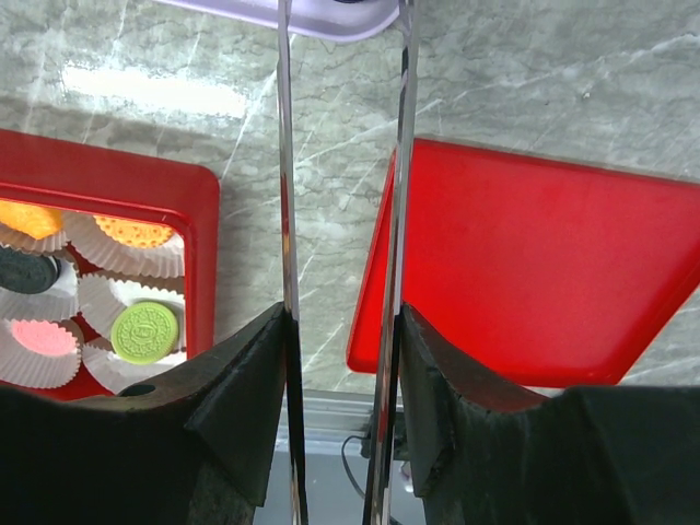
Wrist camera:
Operator: With the camera turned upside down around its lens axis, which side of the black cookie at pixel (25, 273) would the orange cookie at pixel (135, 234) be on, left or right?
A: left
B: right
Robot: A
Operator: If the orange cookie at pixel (135, 234) and the black cookie at pixel (25, 273) traded places in a tray, with the black cookie at pixel (25, 273) moving to where the orange cookie at pixel (135, 234) is, which way in the image would the black cookie at pixel (25, 273) move, left or right?
A: left
B: right
Robot: B
